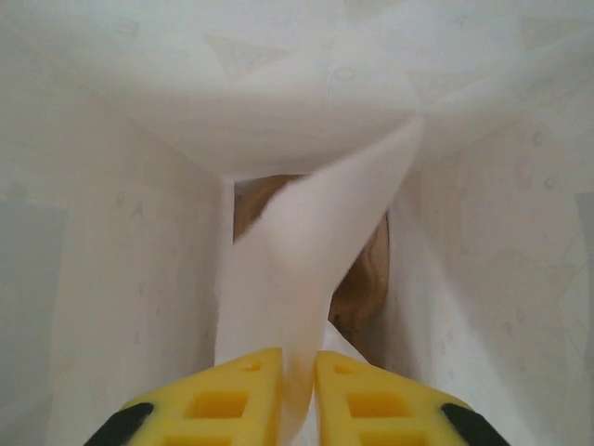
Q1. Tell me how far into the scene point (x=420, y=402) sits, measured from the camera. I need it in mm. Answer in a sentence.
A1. The camera is separated from point (x=420, y=402) by 64 millimetres.

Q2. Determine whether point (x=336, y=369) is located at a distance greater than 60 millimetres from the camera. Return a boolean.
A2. True

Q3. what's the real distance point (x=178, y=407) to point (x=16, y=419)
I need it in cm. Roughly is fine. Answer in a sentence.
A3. The straight-line distance between point (x=178, y=407) and point (x=16, y=419) is 4 centimetres.

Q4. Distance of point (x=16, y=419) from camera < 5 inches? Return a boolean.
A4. True

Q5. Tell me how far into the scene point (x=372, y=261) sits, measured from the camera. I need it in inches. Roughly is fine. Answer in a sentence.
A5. The range from the camera to point (x=372, y=261) is 9 inches.

